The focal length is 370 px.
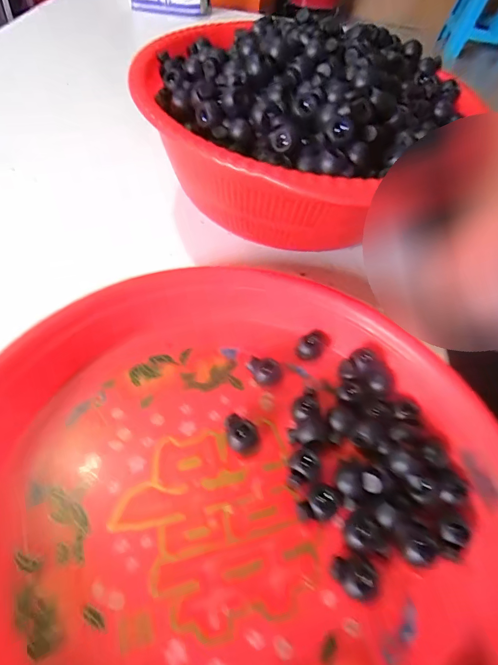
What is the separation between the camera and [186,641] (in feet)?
0.46

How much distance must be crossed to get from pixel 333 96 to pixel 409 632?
25.7 cm

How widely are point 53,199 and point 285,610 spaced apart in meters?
0.66

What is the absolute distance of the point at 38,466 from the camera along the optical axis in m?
0.17

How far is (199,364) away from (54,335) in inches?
3.10

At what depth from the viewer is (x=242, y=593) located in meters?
0.15

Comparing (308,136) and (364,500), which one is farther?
(308,136)

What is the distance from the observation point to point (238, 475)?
178mm

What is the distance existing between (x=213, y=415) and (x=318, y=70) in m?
0.20

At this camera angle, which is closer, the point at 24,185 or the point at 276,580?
the point at 276,580

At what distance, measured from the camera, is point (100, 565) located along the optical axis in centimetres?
15.1

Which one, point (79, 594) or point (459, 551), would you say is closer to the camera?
point (79, 594)

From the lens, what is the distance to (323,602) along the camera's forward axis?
0.15 m

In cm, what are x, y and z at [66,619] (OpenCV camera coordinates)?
(-7.1, 11.1, 14.1)

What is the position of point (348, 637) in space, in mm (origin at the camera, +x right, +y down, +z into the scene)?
(38, 119, 150)

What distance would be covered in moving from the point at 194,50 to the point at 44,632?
359 millimetres

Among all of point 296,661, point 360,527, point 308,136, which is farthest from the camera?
point 308,136

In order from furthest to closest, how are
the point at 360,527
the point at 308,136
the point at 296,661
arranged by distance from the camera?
the point at 308,136 > the point at 360,527 > the point at 296,661

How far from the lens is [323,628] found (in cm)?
15.0

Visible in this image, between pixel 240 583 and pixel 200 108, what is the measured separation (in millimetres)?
237

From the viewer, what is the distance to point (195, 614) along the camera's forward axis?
0.15m

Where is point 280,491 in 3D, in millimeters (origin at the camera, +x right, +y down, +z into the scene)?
(14, 74, 175)

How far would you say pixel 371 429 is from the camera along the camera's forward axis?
0.19m
